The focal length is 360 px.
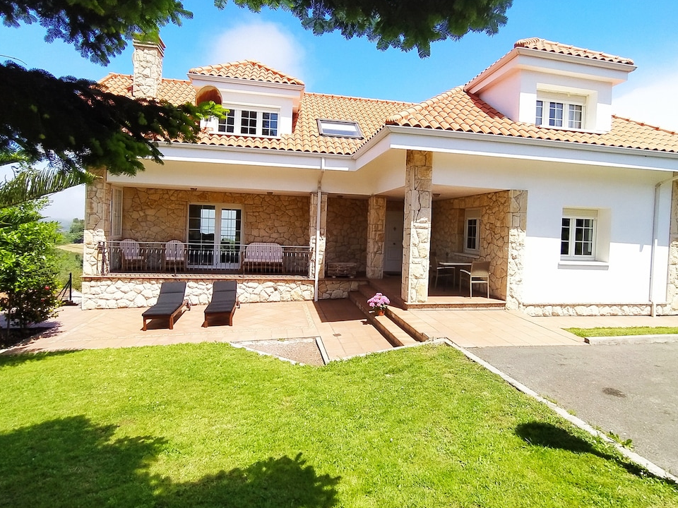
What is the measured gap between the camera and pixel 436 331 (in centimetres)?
764

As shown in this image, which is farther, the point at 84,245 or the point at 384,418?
the point at 84,245

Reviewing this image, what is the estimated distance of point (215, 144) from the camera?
11.2 m

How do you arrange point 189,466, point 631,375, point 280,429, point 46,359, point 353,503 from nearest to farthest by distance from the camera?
point 353,503, point 189,466, point 280,429, point 631,375, point 46,359

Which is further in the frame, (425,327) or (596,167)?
(596,167)

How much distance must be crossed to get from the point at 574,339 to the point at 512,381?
325 cm

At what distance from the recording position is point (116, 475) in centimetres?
379

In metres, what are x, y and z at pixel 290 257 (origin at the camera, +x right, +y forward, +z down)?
(-1.94, 14.54, 0.12)

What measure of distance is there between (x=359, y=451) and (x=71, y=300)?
13527 millimetres

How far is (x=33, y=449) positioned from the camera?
14.1ft

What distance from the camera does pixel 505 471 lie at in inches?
137

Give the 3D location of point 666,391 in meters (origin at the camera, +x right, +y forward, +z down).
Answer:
(4.67, 5.15, 1.95)

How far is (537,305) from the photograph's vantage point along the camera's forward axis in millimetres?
10001

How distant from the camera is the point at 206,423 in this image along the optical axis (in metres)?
4.85

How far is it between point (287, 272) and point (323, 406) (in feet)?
31.3

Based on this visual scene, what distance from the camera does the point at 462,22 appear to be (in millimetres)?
2647

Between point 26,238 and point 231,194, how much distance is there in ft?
23.0

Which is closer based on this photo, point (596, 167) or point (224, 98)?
point (596, 167)

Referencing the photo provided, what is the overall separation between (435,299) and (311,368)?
177 inches

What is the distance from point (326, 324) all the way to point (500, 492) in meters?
6.91

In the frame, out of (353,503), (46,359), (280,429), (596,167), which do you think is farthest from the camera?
(596,167)

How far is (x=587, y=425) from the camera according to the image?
13.5 feet

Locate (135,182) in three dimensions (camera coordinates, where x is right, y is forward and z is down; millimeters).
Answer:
(-6885, 12208, -2461)
